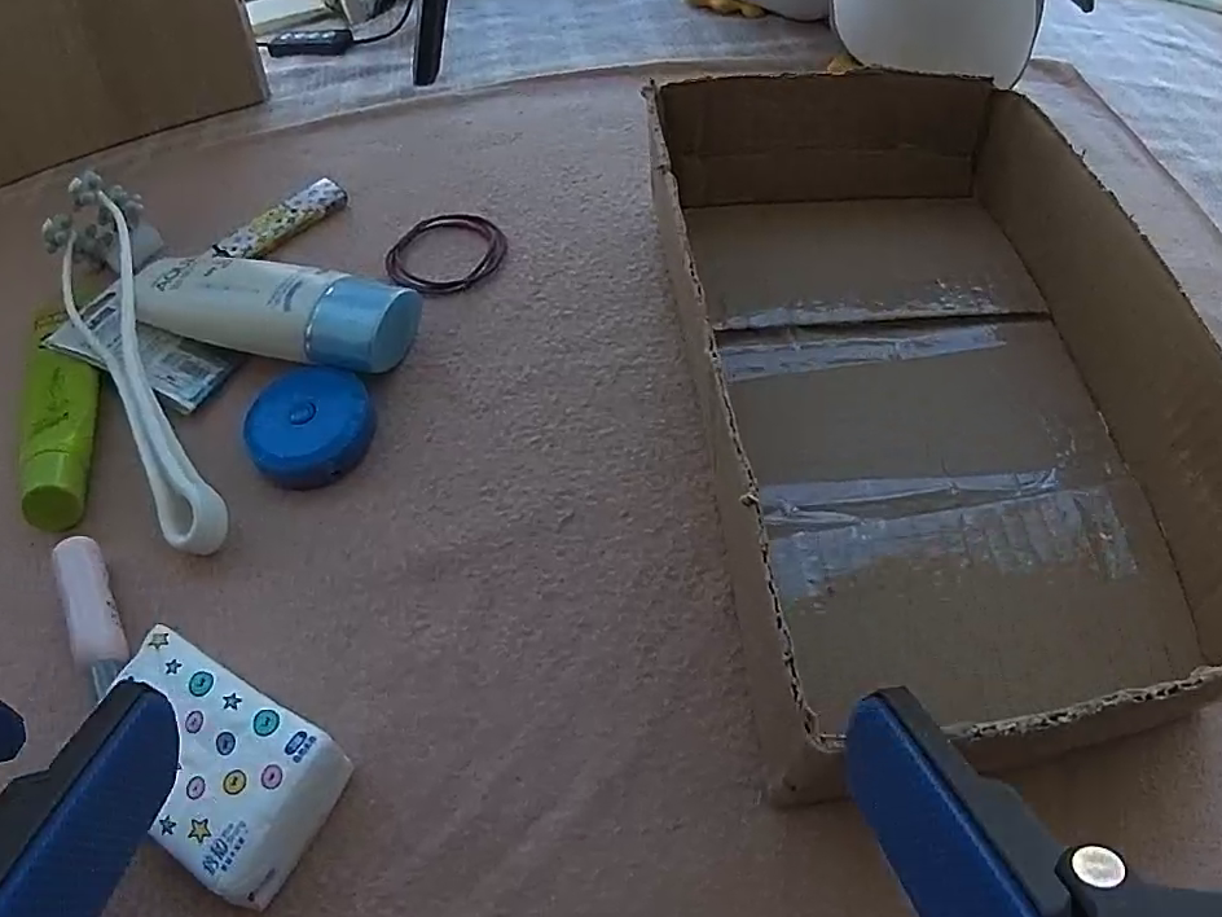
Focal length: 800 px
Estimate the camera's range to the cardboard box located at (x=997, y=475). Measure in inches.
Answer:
9.3
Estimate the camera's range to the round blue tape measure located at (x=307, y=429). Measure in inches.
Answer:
11.1
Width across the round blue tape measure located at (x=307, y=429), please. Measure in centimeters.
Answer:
4.9
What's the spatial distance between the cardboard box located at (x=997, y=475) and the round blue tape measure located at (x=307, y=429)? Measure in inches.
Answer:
9.6
